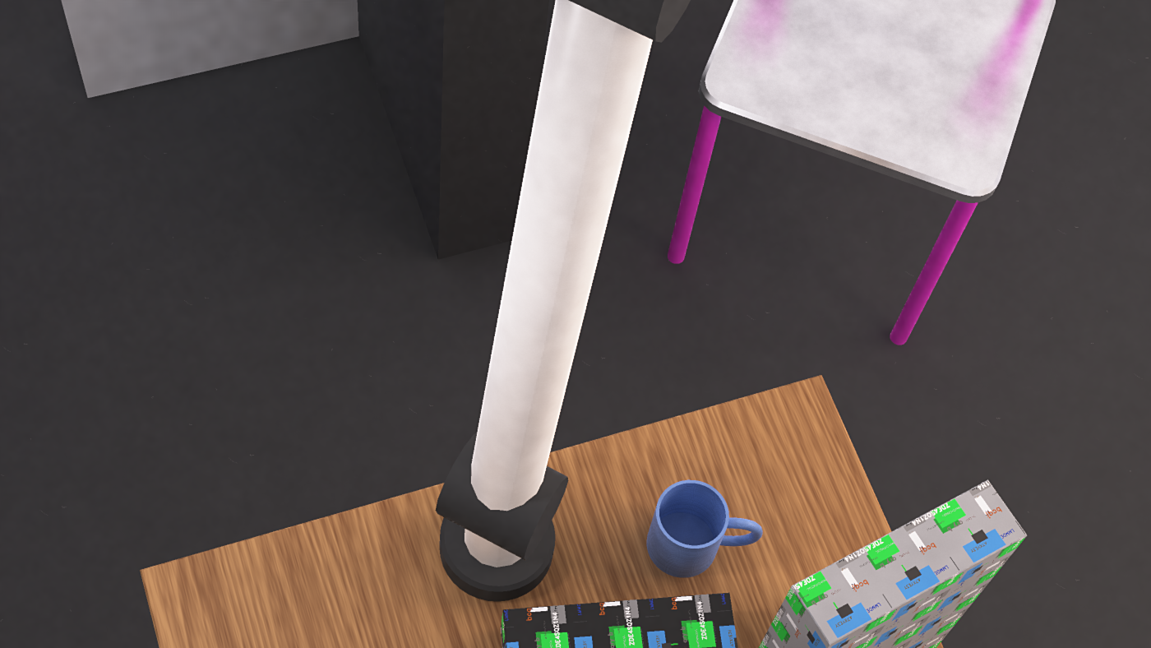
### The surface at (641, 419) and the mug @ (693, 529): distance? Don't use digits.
one hundred seven centimetres

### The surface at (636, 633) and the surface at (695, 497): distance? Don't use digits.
fifteen centimetres

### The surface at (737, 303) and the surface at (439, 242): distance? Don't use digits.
forty-nine centimetres

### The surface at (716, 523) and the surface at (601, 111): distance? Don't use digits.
sixty-seven centimetres

